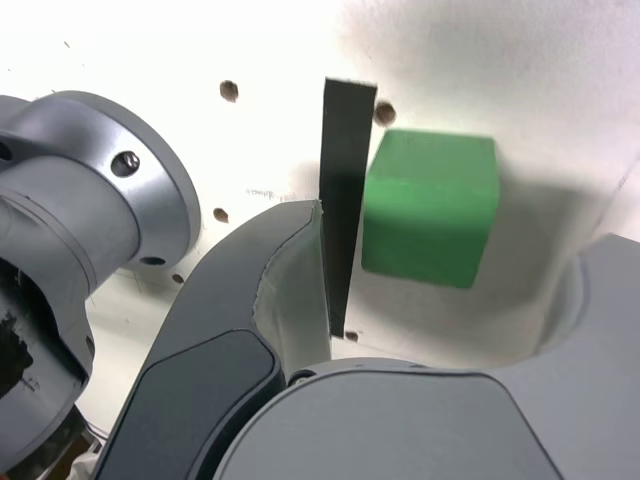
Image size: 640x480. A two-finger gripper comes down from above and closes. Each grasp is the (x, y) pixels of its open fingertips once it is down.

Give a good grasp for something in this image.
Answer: [[348, 183], [517, 202]]

